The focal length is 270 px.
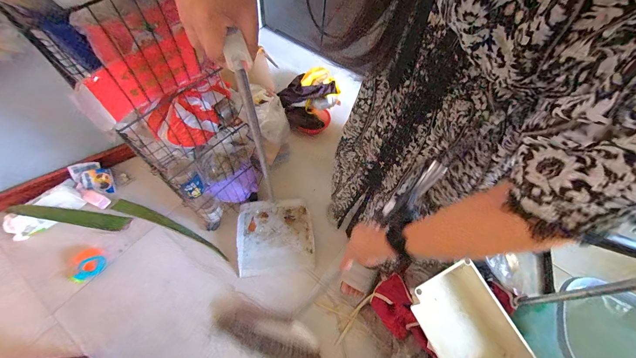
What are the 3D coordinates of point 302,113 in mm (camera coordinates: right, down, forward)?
(-75, -318, 1290)

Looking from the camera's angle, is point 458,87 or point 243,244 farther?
point 243,244

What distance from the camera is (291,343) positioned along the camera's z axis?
0.83 meters

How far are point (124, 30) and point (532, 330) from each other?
3.706ft

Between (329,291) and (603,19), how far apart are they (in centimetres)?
93.5

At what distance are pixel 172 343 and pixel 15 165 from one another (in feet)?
3.69

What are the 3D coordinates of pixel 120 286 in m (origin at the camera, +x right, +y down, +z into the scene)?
(-0.686, 0.374, 0.929)

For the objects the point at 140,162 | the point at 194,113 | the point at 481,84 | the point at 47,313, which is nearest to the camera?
the point at 481,84

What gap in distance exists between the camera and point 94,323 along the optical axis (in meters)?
0.86

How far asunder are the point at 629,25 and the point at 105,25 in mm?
519

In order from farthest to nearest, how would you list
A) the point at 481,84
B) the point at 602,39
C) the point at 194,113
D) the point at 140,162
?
1. the point at 140,162
2. the point at 194,113
3. the point at 481,84
4. the point at 602,39

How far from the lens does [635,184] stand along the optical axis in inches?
5.31

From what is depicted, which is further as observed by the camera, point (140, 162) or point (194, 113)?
point (140, 162)

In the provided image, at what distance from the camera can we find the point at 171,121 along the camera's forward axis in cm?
57.2

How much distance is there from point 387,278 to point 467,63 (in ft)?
2.42

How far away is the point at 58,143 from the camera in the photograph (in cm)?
134.1

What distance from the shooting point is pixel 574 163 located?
0.16 metres

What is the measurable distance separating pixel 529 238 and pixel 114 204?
1.29m

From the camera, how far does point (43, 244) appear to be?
0.96 m

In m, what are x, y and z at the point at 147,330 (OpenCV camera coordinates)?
(-0.547, 0.487, 0.860)

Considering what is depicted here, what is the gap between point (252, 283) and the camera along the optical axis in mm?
941

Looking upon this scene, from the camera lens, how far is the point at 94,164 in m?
1.08
